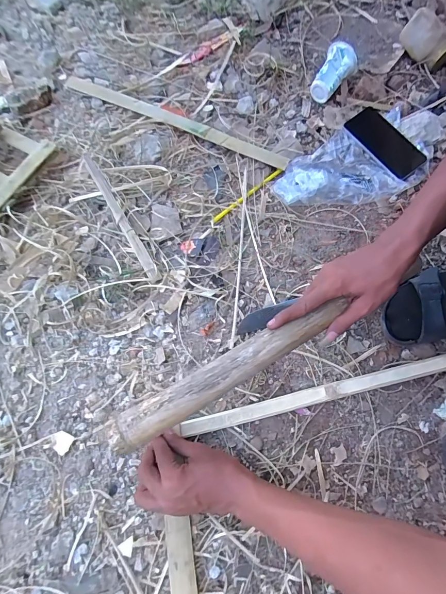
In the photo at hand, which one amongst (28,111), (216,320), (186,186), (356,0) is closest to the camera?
(216,320)

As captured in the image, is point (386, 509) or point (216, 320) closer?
point (386, 509)

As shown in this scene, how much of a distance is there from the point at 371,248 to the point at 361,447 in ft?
0.866

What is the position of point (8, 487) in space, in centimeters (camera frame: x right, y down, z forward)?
(-25.8, 24.1, 43.0)

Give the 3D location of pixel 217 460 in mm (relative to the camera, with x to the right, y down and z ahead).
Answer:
(-1, 194, 363)

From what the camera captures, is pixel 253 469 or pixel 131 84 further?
pixel 131 84

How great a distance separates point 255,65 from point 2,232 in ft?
1.907

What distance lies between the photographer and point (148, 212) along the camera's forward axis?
584mm

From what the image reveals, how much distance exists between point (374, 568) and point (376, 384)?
235 millimetres

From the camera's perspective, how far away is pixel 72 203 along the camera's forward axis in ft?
1.982

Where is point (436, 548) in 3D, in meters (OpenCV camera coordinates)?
(0.160, 0.188, 0.199)

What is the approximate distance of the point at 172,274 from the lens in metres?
0.537

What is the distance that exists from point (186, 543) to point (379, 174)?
664 mm

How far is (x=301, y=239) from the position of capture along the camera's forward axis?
21.18 inches

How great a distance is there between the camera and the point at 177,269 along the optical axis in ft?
1.770

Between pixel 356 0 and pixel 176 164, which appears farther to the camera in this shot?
pixel 356 0

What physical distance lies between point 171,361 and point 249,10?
33.65 inches

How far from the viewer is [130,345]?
49.4 cm

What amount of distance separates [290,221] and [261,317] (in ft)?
0.626

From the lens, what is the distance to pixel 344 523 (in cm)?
24.6

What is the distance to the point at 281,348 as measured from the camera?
0.356 meters

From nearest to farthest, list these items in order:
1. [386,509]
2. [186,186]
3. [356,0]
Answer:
[386,509] < [186,186] < [356,0]

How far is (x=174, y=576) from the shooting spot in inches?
13.71
